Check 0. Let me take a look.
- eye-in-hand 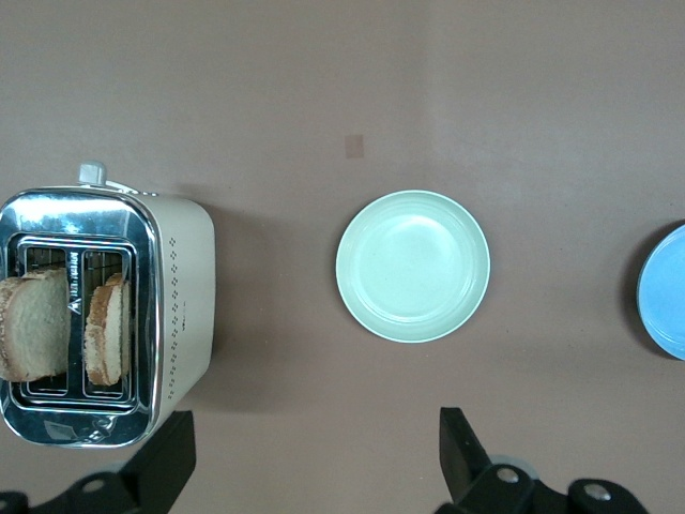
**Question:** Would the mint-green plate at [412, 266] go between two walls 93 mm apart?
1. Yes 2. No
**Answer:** 2. No

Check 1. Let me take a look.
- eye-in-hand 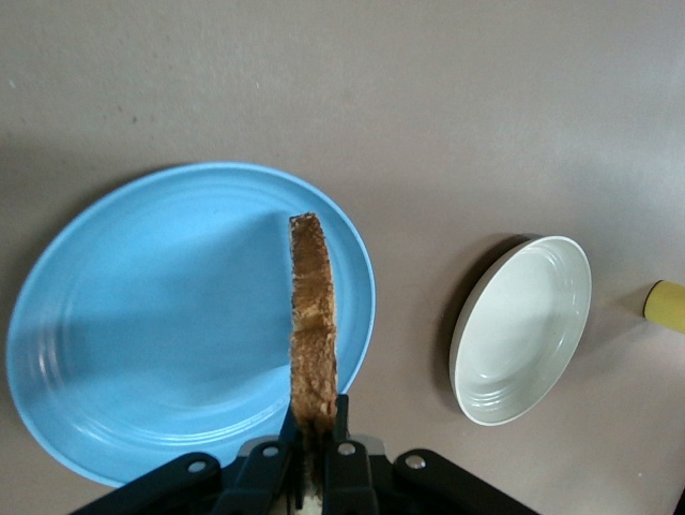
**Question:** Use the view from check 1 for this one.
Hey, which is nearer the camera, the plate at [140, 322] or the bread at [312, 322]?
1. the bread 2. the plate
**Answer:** 1. the bread

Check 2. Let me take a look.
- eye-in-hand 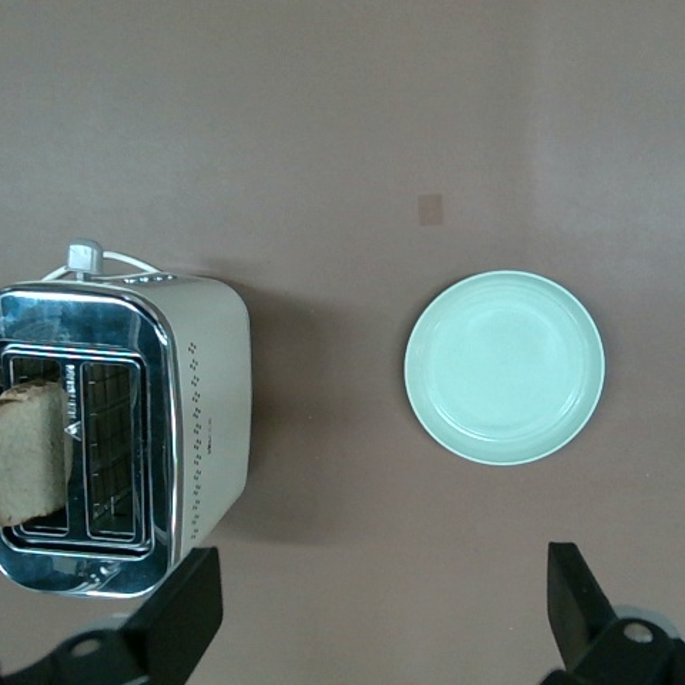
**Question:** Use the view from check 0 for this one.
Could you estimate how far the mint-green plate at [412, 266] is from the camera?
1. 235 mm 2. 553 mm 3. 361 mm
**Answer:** 2. 553 mm

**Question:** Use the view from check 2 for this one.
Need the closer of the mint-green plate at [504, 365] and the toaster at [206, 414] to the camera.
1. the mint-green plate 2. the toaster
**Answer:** 2. the toaster

